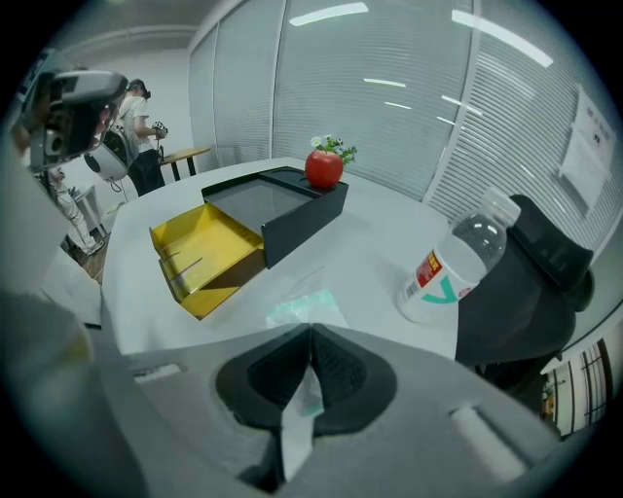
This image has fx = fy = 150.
1. If I'm looking through this camera, how far away is the red apple seen at (322, 167)? Give it in mm. Digits only.
255
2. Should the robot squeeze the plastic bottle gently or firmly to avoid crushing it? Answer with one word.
Gently
3. Which is the more distant of the open yellow drawer seen at (199, 247) and the surface at (402, 124)?
surface at (402, 124)
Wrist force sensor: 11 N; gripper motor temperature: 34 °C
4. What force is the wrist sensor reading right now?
The wrist force sensor reads 11 N.
5. Along the viewing direction, how far away is the surface at (327, 182)? Give it in mm. Digits only.
275
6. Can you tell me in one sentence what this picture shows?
A gripper's view of a white table holding a black and yellow box, a red apple-like object beside small white flowers, and a clear plastic bottle, with people standing in the background.
